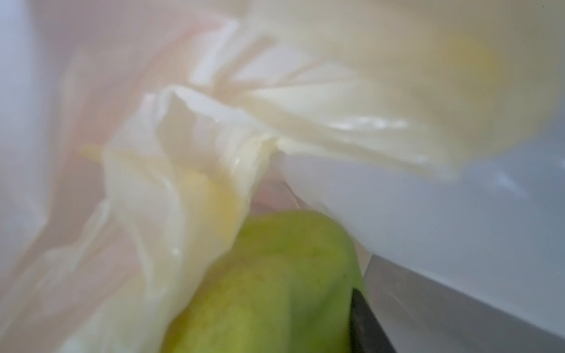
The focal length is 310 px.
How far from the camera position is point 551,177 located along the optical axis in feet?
0.513

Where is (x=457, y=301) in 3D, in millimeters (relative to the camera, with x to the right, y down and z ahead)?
(82, 53, 160)

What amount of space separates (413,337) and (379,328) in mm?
95

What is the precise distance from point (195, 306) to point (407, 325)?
0.127 meters

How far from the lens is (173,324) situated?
77mm

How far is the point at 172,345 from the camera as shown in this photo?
0.247 feet

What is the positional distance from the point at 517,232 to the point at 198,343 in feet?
0.507

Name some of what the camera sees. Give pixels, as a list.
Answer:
- green fruit [261,346]

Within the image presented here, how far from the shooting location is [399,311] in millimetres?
170

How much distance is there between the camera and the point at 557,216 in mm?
150

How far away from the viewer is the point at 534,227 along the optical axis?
0.504 ft

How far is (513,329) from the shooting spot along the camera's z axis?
146 mm

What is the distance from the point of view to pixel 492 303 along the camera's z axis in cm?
15.3

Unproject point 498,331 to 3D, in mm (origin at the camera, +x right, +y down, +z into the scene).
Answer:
(93, 61, 148)
